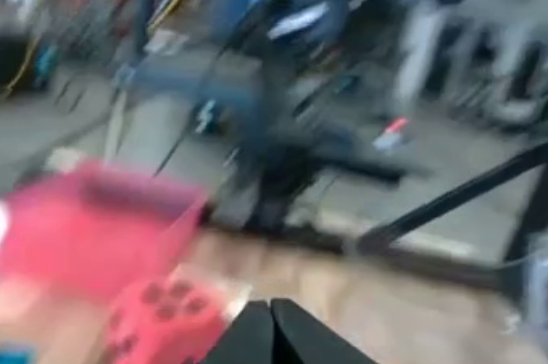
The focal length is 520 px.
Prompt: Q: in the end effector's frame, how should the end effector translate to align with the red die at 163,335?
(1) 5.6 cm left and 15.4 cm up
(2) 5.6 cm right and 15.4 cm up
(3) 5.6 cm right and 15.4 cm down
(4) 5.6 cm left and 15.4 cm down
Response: 4

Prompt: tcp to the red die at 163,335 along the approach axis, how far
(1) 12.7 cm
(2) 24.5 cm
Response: 2

